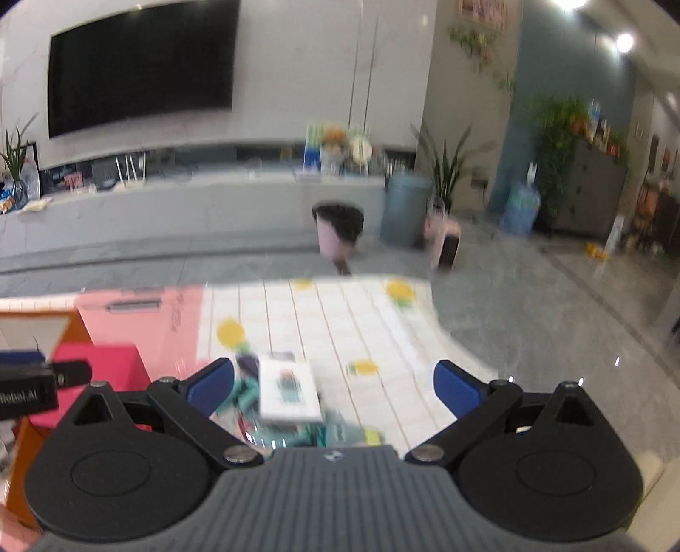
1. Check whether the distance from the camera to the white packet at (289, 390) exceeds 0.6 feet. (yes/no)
yes
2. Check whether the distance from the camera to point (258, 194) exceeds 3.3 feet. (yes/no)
yes
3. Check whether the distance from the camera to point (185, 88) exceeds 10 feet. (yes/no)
no
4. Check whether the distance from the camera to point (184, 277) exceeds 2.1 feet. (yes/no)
yes
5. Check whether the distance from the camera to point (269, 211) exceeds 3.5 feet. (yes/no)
yes
